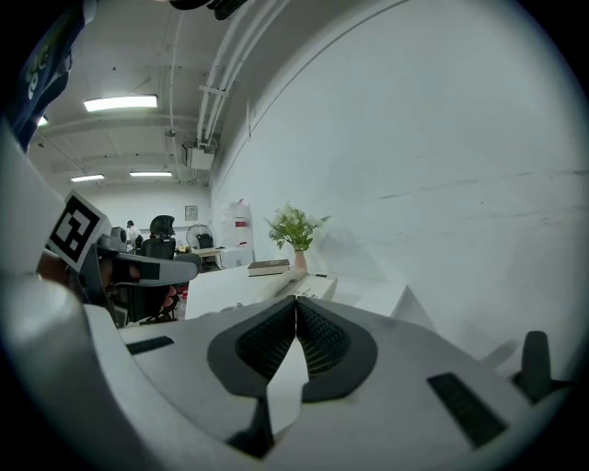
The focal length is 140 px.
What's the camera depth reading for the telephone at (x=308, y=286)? 38.3 cm
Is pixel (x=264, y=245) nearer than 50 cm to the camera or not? No
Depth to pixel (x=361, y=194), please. 50.2 cm
